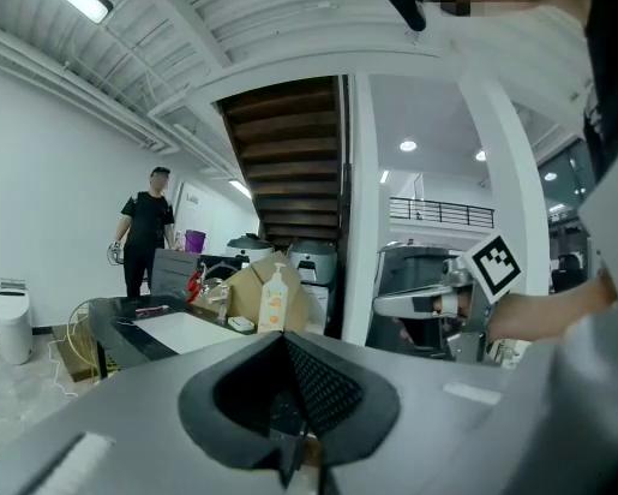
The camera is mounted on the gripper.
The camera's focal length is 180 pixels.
Would you say point column 217, row 89 or point column 199, row 279 is farther from the camera? Answer in JSON.

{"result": "point column 217, row 89"}

dist point column 179, row 96 to point column 217, row 89, in m? Answer in JSON.

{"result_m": 0.40}

How much distance lies between point column 199, row 279 and point column 239, row 227, point to point, in m? Answer in JSON.

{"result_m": 3.52}

Please tell me whether point column 239, row 227 or point column 319, row 184 is farther from the camera. Answer in JSON.

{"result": "point column 239, row 227"}

